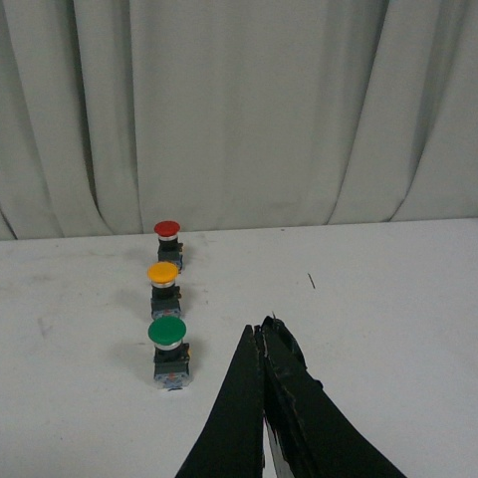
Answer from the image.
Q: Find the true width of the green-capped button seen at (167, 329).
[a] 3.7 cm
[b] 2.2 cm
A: [a]
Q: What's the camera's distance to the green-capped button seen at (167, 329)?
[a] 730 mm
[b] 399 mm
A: [b]
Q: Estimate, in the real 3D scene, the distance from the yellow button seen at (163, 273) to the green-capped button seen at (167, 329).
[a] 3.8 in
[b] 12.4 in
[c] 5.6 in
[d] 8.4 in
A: [a]
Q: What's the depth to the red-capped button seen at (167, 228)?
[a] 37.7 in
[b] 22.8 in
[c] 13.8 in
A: [b]
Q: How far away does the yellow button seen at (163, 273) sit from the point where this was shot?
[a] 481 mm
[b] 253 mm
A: [a]
